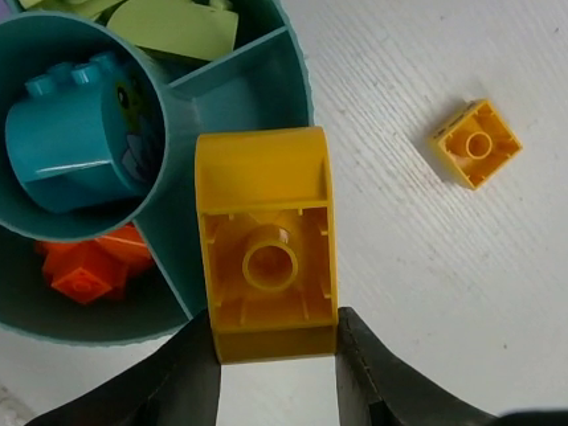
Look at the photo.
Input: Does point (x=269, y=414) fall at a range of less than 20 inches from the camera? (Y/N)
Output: Y
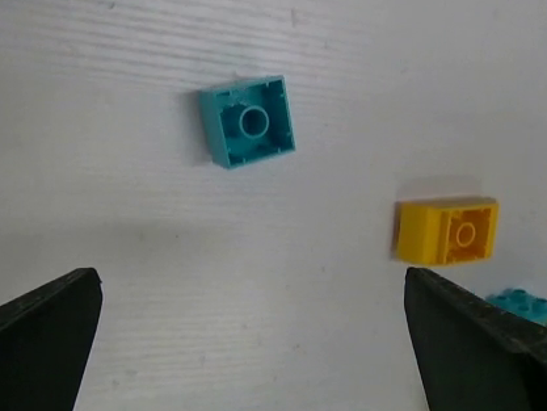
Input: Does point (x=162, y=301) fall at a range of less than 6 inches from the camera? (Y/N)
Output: N
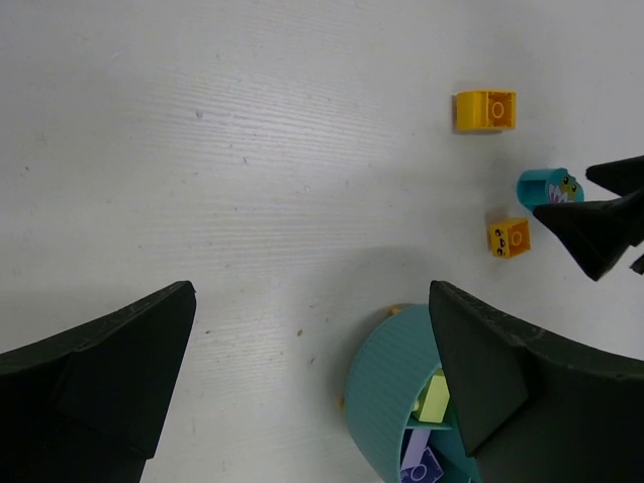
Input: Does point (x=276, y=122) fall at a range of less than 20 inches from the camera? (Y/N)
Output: Y
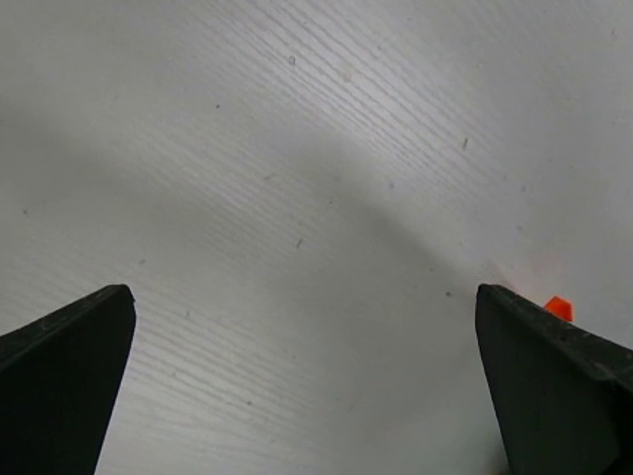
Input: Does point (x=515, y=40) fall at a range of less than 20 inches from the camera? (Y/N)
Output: Y
